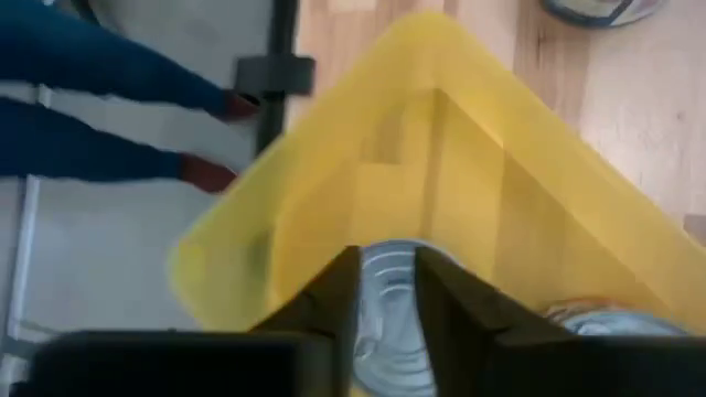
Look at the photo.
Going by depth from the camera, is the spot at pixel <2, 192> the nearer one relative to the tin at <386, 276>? No.
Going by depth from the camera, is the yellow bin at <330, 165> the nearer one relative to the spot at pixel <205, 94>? Yes.
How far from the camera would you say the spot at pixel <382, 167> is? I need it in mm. Roughly 224 mm.
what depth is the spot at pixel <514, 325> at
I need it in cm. That's 6.1 cm.
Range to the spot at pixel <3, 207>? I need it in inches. Estimated at 54.0 in.
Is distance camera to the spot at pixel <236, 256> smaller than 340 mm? Yes.
